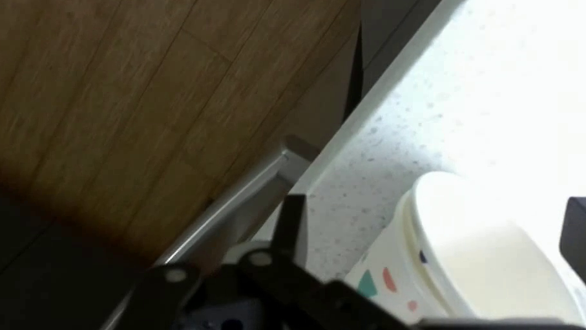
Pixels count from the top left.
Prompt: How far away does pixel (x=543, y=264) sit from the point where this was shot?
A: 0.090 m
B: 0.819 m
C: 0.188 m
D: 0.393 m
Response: C

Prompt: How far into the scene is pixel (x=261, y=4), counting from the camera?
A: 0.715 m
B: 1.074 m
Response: B

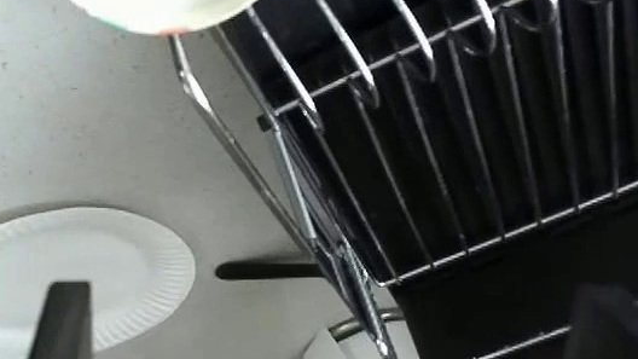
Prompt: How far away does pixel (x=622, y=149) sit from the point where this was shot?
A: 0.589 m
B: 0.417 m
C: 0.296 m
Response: A

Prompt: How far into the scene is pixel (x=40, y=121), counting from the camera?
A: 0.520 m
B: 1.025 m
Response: A

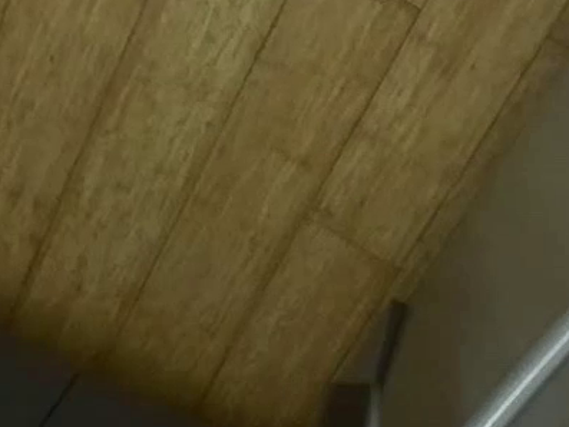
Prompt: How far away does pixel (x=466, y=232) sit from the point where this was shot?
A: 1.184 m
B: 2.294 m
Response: A

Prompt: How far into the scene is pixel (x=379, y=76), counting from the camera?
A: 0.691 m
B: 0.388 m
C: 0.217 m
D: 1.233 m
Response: D

